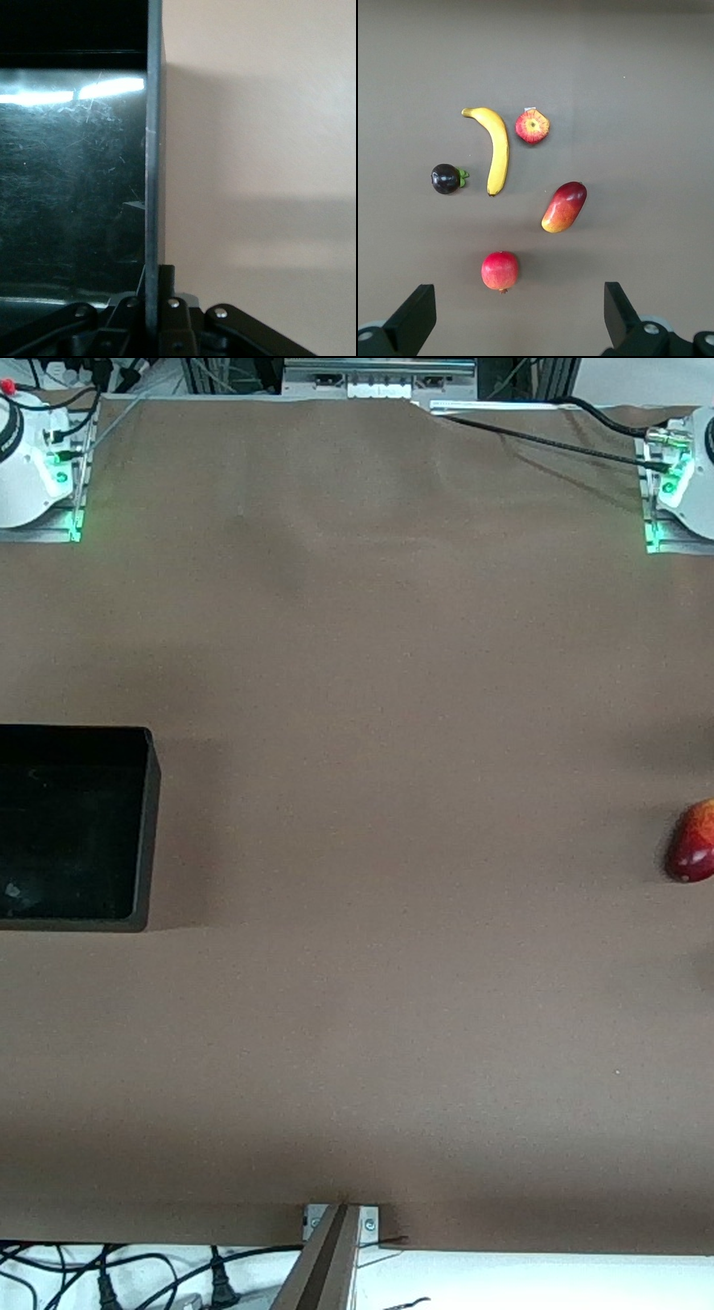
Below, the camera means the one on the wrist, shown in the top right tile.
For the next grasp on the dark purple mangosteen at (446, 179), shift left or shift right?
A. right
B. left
B.
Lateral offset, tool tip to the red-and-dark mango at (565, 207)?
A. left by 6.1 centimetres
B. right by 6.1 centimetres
B.
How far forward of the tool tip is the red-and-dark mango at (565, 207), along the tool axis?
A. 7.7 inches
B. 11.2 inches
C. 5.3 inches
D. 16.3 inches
D.
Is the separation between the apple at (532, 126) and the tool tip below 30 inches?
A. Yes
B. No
A.
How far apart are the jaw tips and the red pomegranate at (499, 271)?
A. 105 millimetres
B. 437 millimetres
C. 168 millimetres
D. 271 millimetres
B.
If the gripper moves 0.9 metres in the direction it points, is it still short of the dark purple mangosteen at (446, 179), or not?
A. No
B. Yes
A.
